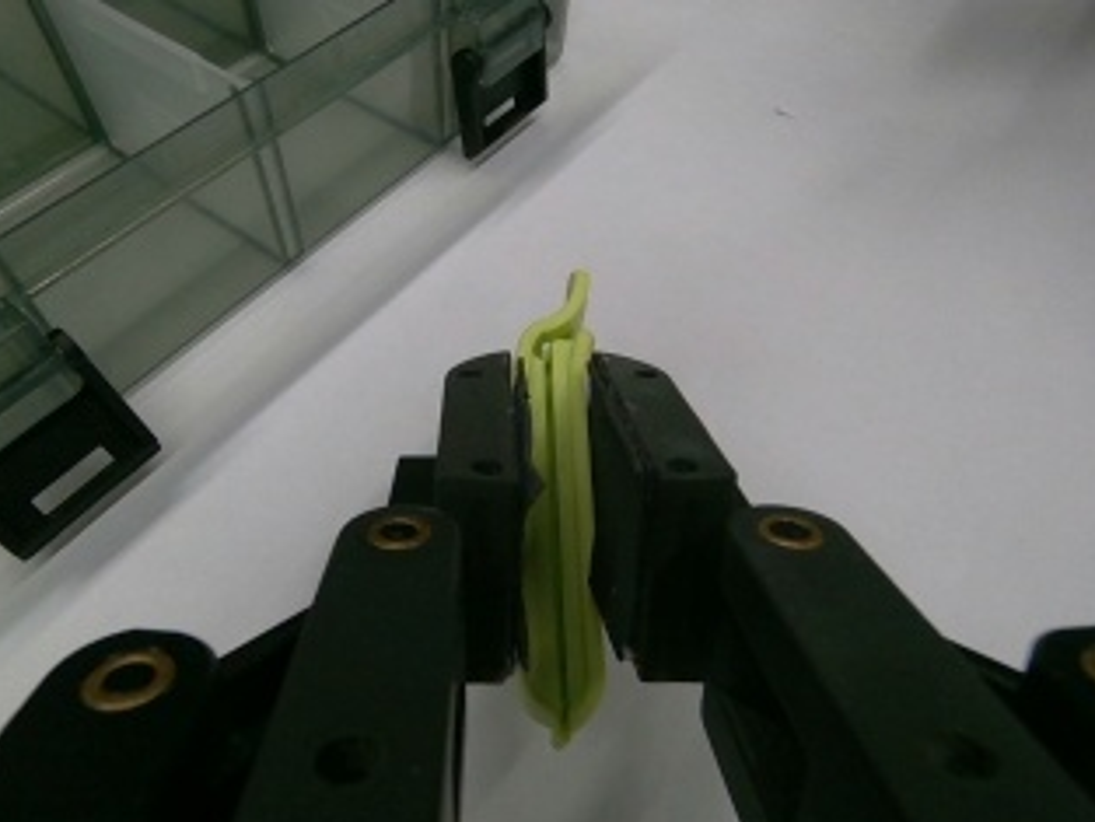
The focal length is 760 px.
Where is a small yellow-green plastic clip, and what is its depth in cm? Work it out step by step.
Location: (561, 526)
Edge pixels: (559, 309), (564, 743)
Size in pixels = √((564 − 559)² + (743 − 309)²) = 434 px
Actual size ≈ 5.4 cm
Depth = focal length × actual size / size in pixels = 760 × 5.4 / 434 = 9.5 cm
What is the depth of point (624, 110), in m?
0.187
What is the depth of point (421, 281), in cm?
15.6
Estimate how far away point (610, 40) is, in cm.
20.4
